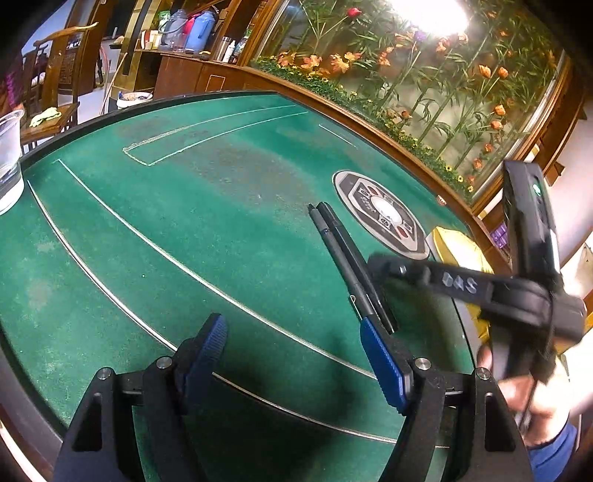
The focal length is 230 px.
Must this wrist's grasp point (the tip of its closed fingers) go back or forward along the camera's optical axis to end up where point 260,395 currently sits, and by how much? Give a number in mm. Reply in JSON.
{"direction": "back", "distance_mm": 26}

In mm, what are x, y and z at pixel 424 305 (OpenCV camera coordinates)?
(148, 56, 223)

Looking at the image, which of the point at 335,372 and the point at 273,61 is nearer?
the point at 335,372

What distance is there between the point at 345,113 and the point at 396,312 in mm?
1237

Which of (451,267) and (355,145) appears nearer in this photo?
(451,267)

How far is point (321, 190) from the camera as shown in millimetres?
272

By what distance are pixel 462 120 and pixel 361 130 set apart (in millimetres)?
693

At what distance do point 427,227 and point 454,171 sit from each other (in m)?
1.17

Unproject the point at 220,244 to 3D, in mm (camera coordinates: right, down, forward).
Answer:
(-52, -9, 156)

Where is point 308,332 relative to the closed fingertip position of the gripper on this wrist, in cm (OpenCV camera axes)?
(1.1, 1.5, 1.2)

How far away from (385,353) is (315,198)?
0.20 meters

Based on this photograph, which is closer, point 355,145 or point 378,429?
point 378,429

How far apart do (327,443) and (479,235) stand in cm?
161.9

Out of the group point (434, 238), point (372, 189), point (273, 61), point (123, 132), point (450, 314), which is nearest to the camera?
point (123, 132)

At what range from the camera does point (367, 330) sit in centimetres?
10.5

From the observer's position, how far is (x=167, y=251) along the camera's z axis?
132 mm

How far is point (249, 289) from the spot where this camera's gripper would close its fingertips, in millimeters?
34

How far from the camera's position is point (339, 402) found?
0.387 ft

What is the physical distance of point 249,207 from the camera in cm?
19.4

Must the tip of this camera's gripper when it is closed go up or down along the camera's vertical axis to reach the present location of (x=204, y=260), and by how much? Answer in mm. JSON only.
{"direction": "up", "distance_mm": 32}

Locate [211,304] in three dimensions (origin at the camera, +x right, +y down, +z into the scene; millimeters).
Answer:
(-48, 28, 126)

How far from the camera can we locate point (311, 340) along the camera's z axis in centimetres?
14.0

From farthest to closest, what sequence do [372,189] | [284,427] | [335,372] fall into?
[372,189] > [335,372] > [284,427]

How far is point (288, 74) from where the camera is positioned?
3.423 feet

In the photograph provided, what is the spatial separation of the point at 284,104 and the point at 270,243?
540 millimetres

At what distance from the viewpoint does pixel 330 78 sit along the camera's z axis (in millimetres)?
1028

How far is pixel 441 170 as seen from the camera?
3.724 feet
